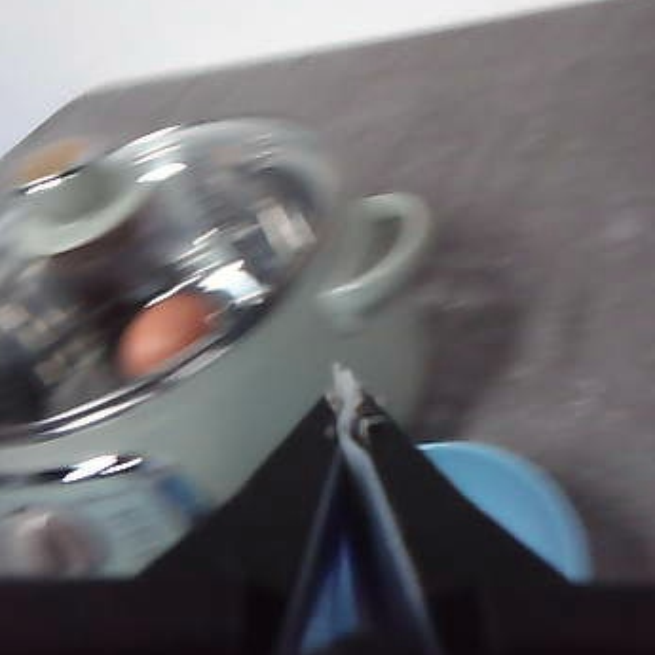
With 12 o'clock as straight ahead, which is closer to the direction of the brown egg at (166, 335) for a viewer in front of the camera looking back at it: 9 o'clock or 3 o'clock? Answer: 3 o'clock
If this photo were mirrored left to right, would the lid at (88, 299) end up on the left half? Answer: no
If the lid at (88, 299) were shoved to the right across the picture, would it head toward the edge or the middle? Answer: the middle
